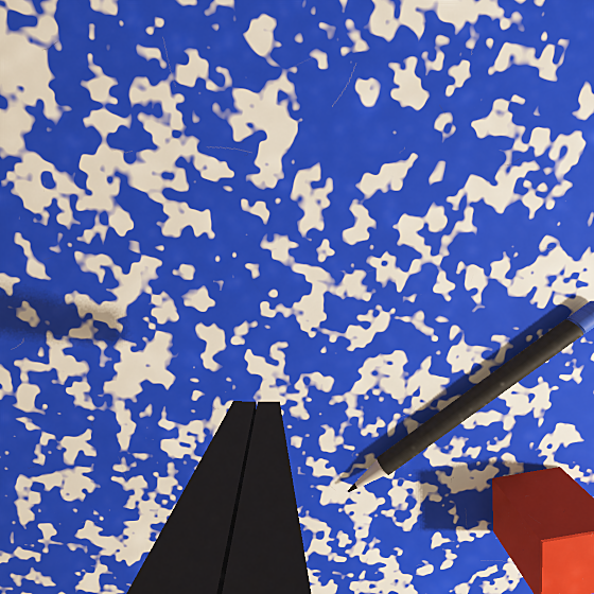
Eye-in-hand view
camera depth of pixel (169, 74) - 11 centimeters
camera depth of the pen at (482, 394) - 14 centimeters
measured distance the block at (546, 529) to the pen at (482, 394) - 5 centimeters
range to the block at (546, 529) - 13 centimeters
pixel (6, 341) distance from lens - 13 centimeters
